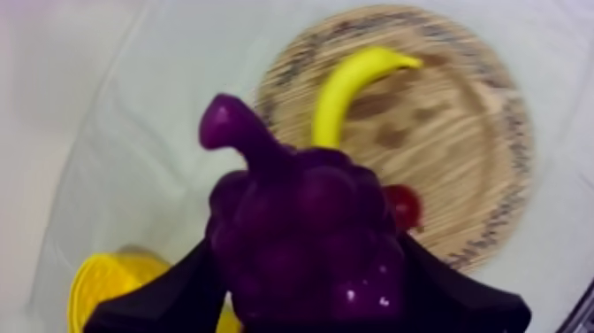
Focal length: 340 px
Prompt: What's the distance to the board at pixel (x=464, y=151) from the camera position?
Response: 0.343 m.

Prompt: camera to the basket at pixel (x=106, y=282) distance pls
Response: 0.405 m.

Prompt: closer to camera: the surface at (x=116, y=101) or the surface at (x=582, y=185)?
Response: The surface at (x=582, y=185).

